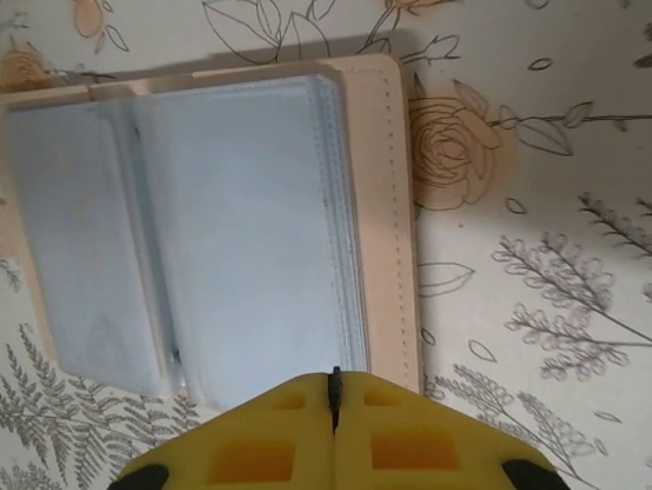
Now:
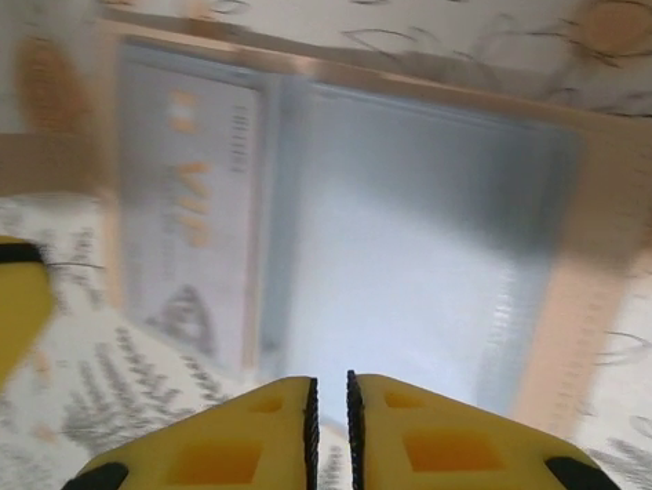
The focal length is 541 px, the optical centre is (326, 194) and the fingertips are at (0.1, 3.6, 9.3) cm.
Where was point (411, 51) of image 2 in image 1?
[259, 16]
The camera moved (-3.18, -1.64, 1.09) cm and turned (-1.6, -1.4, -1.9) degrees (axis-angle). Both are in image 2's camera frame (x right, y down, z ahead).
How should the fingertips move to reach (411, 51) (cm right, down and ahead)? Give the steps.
Same point in image 1: (259, 16)
Lens distortion: small
With the camera's turn undone = (259, 16) rotated by (1.6, 1.4, 1.9) degrees = (278, -2)
Disparity in x = 278 − 411 = -133 px
Pixels from centre = 278 − 326 = -48 px
Depth = (focal length × move right − pixels from centre × move ahead) / disparity = (541 × (-3.18) − (-48) × 1.09) / (-133) = (-1720.38 − (-52.32)) / (-133) = -1668.06 / (-133) = 12.5 cm
Right of the camera = (x − centre x) × depth / focal length = (411 − 326) × 12.5 / 541 = 2.0 cm
Down from the camera = (y − centre y) × depth / focal length = (51 − 194) × 12.5 / 541 = -3.3 cm
From the fingertips = (right, down, depth) − fingertips = (2.0, -3.3, 12.5) − (0.1, 3.6, 9.3) = (1.9, -6.9, 3.2) cm
Between the fingers? no
